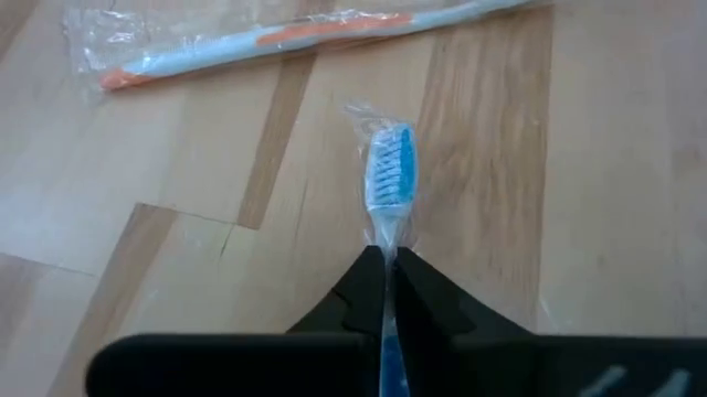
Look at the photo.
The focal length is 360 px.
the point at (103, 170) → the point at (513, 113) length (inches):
5.8
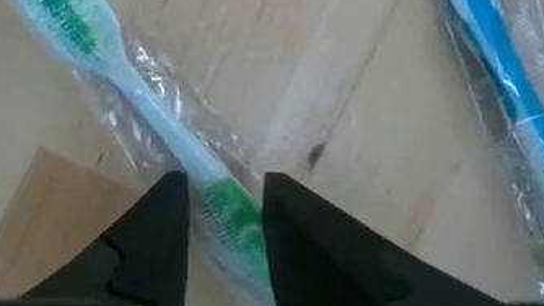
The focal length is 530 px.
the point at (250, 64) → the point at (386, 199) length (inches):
1.8
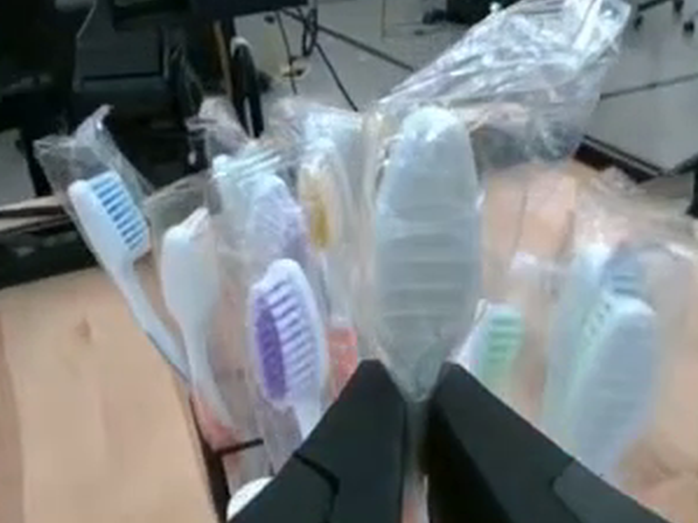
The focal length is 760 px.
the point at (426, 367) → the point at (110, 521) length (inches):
12.2
